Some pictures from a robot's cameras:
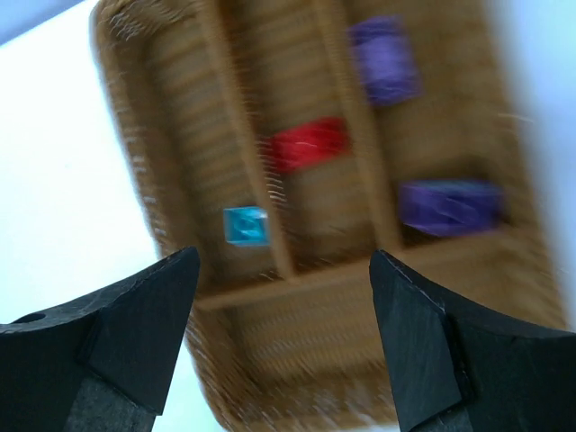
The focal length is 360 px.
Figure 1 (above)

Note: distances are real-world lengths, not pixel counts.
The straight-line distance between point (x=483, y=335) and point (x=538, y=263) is 23 cm.
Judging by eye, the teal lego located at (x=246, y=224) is 32 cm from the camera.
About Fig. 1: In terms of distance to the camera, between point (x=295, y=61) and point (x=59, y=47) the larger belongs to point (x=59, y=47).
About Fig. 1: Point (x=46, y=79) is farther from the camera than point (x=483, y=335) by 30 cm.
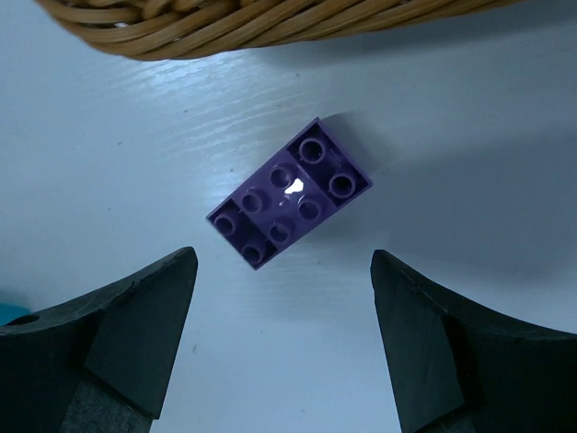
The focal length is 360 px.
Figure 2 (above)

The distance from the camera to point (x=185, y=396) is 23 cm.
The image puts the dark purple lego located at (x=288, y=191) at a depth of 14 cm.
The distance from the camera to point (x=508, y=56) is 12 cm.
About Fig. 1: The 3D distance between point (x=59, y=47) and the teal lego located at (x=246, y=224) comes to 27 cm.
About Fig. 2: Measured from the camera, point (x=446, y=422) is 8 cm away.
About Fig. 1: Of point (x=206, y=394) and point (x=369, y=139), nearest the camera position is point (x=369, y=139).
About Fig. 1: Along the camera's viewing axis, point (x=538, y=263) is 24 cm out.
